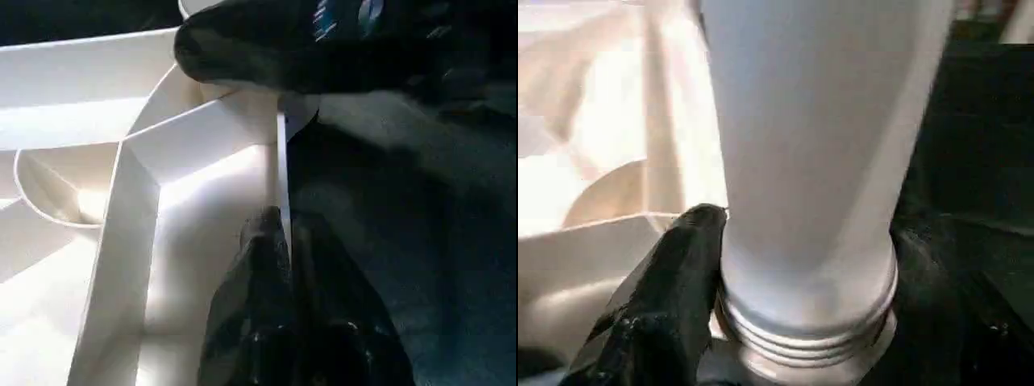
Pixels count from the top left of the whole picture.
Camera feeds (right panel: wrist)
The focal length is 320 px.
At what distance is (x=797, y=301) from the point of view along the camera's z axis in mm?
73

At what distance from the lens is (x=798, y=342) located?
0.255 feet

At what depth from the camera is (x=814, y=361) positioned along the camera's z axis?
80mm

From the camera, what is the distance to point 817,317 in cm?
7.5

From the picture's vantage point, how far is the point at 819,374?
81 mm

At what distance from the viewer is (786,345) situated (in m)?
0.079

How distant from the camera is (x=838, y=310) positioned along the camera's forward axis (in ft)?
0.245

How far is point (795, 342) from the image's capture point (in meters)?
0.078
